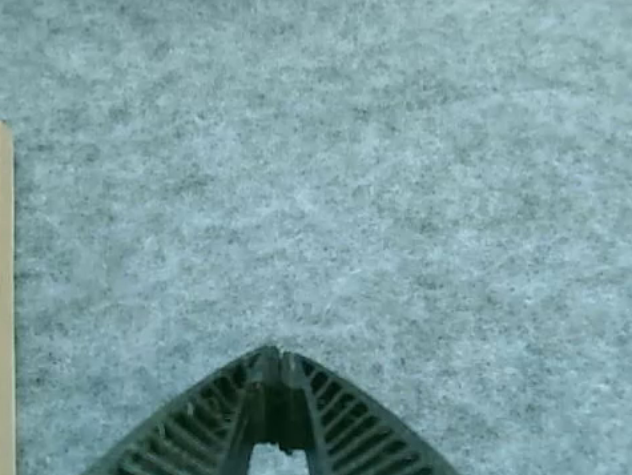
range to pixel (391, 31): 0.19 m
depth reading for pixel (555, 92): 0.18 m
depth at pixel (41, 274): 0.17 m
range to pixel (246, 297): 0.16 m
